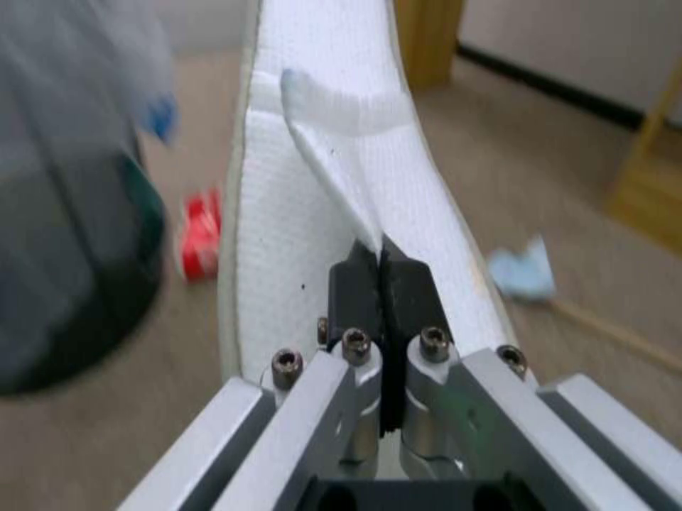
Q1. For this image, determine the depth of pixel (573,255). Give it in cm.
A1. Approx. 67.6 centimeters.

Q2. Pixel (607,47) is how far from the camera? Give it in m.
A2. Approx. 1.178 meters.

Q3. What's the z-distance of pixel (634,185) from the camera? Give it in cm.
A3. Approx. 73.5 centimeters.

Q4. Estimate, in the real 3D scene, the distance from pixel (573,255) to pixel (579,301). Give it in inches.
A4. Approx. 4.5 inches.

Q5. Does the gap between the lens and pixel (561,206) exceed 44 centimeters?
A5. Yes.

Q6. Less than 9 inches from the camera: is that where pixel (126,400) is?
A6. No.

